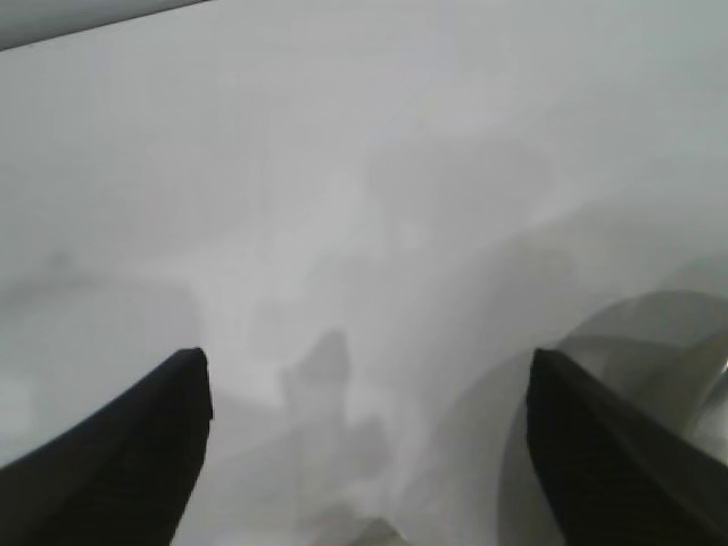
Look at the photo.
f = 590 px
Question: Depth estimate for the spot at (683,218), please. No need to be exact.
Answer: ~33 cm

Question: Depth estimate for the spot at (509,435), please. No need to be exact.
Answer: ~28 cm

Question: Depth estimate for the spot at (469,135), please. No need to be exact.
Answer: ~30 cm

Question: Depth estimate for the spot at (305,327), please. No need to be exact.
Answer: ~26 cm

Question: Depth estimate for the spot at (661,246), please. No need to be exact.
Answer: ~32 cm

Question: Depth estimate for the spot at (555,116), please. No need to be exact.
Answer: ~32 cm

